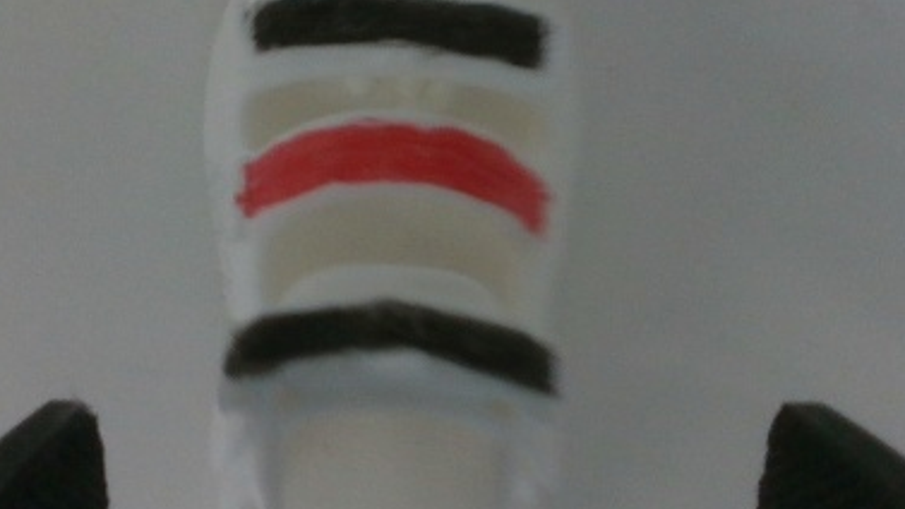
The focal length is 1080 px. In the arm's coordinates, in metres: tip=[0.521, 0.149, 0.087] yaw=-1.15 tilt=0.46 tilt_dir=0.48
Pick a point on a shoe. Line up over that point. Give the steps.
Shoe: at (390, 90)
Spot straight below the gripper: (430, 421)
Error right in the image ≈ -0.007 m
Error up in the image ≈ 0.051 m
Image right, in the arm's axes = (cos(yaw), sin(yaw)) = (cos(-1.15), sin(-1.15)) = (0.408, -0.913)
Image up, in the arm's axes = (-sin(yaw), cos(yaw)) = (0.913, 0.408)
Move = error right × image right + error up × image up = -0.007 × (0.408, -0.913) + 0.051 × (0.913, 0.408) = (0.044, 0.027) m
New position = tip + move = (0.521, 0.149) + (0.044, 0.027) = (0.565, 0.176) m
Length of the move = √(0.044² + 0.027²) = 0.052 m
Lined up before moving (within 0.02 m)? 0.052 ≥ 0.02, so no
